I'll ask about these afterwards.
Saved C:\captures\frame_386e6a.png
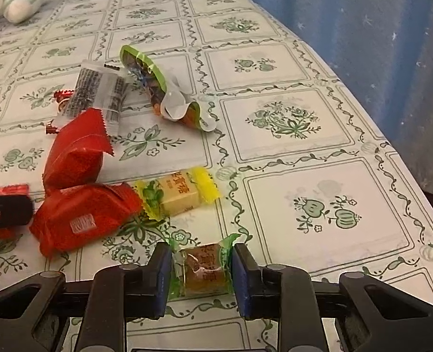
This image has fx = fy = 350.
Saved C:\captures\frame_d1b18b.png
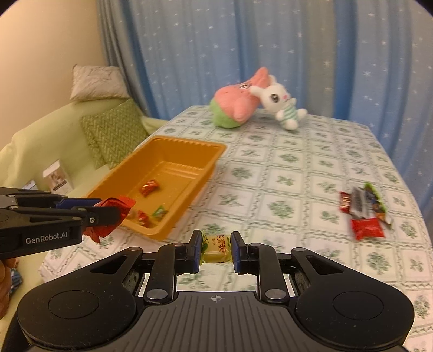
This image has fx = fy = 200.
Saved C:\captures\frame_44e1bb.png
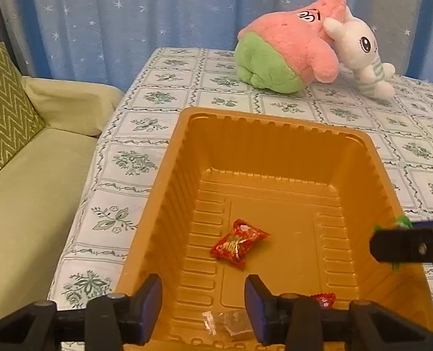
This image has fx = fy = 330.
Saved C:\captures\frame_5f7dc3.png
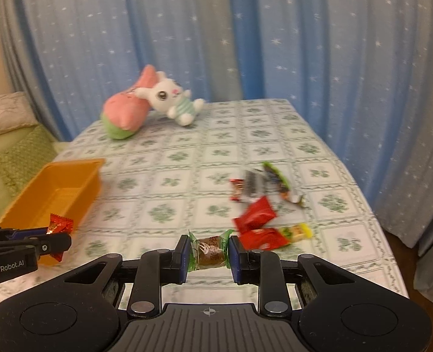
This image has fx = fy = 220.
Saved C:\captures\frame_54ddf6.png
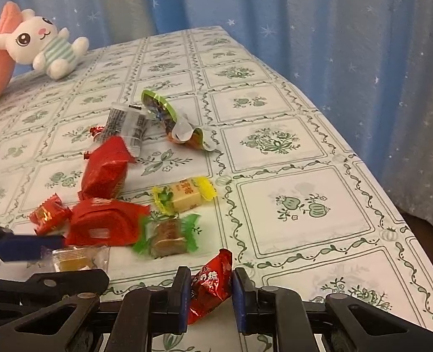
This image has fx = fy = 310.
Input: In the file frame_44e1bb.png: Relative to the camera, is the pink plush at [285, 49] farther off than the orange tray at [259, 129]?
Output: Yes
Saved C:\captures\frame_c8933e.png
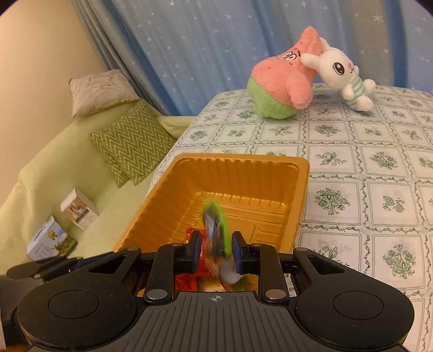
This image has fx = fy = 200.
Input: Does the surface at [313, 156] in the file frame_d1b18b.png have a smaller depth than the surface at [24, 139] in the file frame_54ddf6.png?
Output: No
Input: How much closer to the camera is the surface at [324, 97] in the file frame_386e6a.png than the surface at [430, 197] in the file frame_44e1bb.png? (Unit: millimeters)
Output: 96
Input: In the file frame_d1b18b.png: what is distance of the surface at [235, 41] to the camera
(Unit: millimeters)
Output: 807
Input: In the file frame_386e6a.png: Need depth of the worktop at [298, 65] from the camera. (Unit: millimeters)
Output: 317
